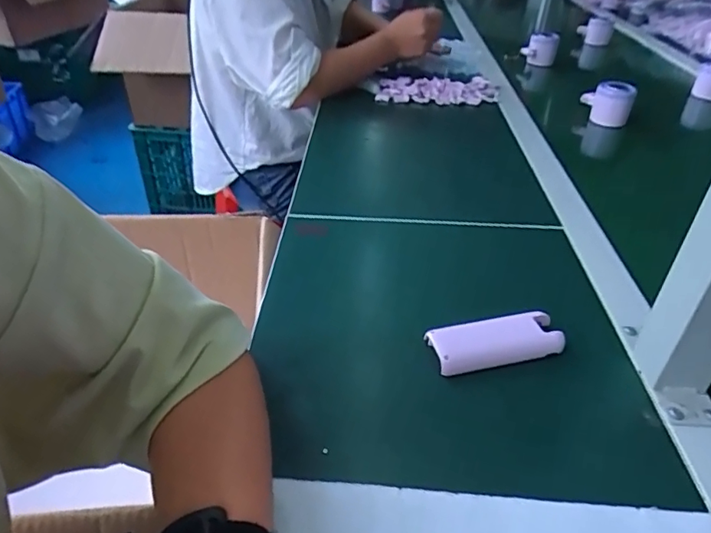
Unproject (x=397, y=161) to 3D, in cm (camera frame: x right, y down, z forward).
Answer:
(8.3, -20.8, 105.5)

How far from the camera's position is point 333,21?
1262 mm

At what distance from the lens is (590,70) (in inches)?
51.51

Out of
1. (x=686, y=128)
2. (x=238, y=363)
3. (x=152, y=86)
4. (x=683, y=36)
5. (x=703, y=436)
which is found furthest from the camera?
(x=152, y=86)

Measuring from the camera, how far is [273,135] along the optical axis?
41.82 inches

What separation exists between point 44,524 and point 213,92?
0.82 m

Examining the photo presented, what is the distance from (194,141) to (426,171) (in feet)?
1.59

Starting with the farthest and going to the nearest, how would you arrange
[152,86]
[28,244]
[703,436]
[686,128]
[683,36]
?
[152,86] → [683,36] → [686,128] → [703,436] → [28,244]

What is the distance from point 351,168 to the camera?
1.14 m

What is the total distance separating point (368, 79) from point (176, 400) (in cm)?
91.5

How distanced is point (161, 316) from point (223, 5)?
0.76 metres

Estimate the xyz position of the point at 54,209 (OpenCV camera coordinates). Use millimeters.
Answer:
(-140, -27, 248)

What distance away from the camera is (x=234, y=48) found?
2.966 ft

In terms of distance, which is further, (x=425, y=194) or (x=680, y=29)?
(x=680, y=29)

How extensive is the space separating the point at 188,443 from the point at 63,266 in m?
0.12

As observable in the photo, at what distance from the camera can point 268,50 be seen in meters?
0.88

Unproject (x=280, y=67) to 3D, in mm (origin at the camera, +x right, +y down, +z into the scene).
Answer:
(-125, -330, 877)

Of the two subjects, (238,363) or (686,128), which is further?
(686,128)

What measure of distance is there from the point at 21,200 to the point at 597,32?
123.5cm

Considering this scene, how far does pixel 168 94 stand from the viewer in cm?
166.3

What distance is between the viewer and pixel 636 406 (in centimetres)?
38.5

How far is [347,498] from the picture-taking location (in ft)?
1.02

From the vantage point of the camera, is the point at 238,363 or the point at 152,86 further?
the point at 152,86
